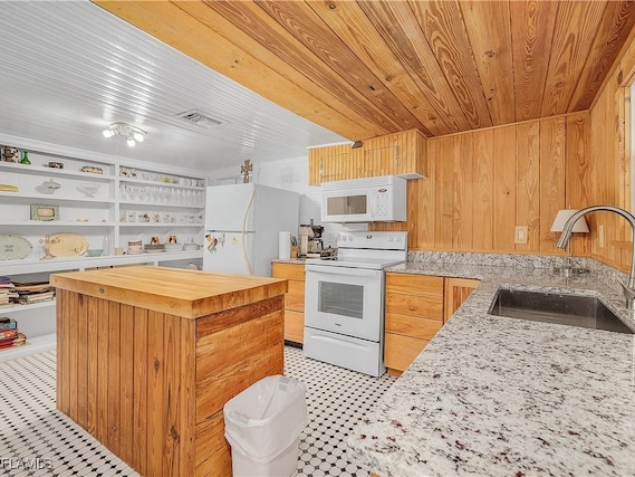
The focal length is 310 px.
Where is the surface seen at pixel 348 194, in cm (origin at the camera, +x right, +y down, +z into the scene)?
(32, -43, 311)

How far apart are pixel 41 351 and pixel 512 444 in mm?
4368

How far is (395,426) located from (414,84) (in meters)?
1.99

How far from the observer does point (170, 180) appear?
501 cm

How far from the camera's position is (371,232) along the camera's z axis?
3.18 meters

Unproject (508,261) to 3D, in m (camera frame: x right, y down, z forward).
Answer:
(1.63, 0.20, 2.58)

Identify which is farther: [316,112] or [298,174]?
[298,174]

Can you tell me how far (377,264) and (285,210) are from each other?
1.58 meters

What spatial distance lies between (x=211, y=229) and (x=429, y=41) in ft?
9.66

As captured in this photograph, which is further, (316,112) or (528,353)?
(316,112)

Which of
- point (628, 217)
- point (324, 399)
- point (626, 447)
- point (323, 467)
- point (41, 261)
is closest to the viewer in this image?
point (626, 447)

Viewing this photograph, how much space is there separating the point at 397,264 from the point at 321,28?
1.98 m

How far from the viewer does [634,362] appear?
0.70 m

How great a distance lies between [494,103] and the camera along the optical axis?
2.19m

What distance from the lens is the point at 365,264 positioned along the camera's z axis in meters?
2.64

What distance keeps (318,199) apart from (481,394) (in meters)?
3.67

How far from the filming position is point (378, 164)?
2997 millimetres

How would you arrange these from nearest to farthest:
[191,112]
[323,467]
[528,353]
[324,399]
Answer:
[528,353] < [323,467] < [324,399] < [191,112]

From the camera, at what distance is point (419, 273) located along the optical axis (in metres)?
2.44

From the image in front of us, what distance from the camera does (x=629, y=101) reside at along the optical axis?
1439 mm

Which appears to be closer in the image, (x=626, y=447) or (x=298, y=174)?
(x=626, y=447)

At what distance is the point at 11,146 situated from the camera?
3454 mm

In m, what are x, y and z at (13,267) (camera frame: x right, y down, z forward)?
(-3.10, 0.30, 3.37)
